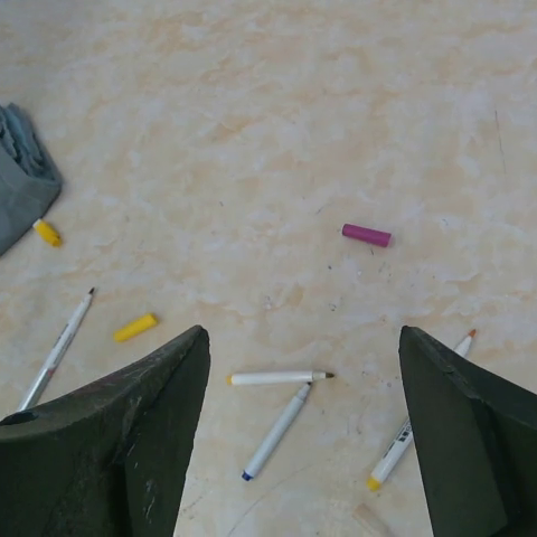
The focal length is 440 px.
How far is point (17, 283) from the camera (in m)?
0.459
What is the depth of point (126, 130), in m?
0.502
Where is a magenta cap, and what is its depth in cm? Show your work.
Position in the image: (355, 232)
Endpoints: (342, 229), (389, 241)
Size in the image = √((389 − 342)² + (241 − 229)²) = 49 px
True size ≈ 4.1 cm
Distance = focal length × true size / size in the image = 440 × 4.1 / 49 = 36.8 cm
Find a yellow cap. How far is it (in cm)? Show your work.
Position in the image: (145, 321)
Endpoints: (114, 338), (155, 317)
Size in the image = √((155 − 114)² + (338 − 317)²) = 46 px
True size ≈ 4.3 cm
Distance = focal length × true size / size in the image = 440 × 4.3 / 46 = 41.1 cm
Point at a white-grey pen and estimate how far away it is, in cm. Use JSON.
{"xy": [66, 336], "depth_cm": 41.3}
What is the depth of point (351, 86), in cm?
44.3
